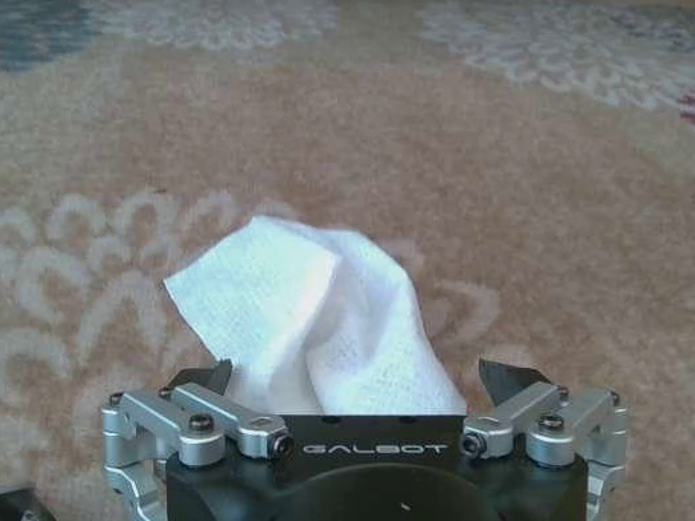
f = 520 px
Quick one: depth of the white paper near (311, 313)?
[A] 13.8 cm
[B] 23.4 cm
B

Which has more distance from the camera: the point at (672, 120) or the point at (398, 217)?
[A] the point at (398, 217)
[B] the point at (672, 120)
B

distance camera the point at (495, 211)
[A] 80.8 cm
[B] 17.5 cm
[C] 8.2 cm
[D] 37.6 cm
D

